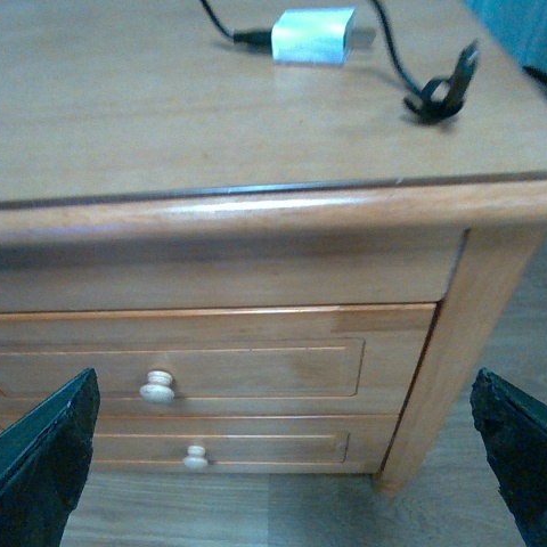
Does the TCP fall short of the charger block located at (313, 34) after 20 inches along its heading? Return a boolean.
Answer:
False
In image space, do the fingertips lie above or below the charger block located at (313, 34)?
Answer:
Below
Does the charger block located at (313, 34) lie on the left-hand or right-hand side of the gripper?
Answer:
right
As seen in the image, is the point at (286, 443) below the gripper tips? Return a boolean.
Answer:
True
